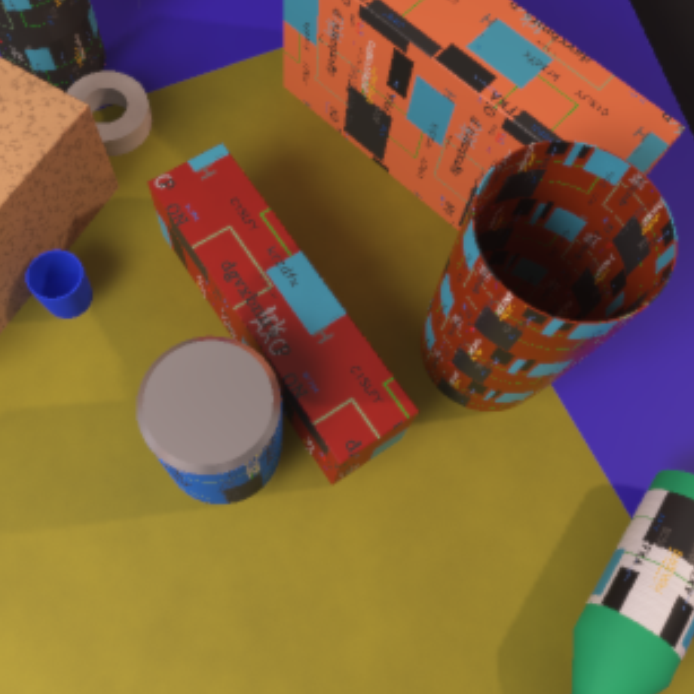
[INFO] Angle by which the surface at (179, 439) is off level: 0°
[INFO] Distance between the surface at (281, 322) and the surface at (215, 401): 8 centimeters
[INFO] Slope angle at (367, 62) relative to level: 90°
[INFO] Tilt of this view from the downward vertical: 21°
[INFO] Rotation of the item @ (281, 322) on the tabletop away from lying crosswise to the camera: 55°
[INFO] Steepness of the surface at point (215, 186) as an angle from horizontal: 0°
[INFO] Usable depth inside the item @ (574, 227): 17 centimeters
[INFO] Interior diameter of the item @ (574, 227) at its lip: 10 centimeters
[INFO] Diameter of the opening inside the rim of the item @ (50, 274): 3 centimeters
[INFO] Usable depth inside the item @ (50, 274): 3 centimeters
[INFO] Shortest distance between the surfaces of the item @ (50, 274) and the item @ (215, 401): 10 centimeters
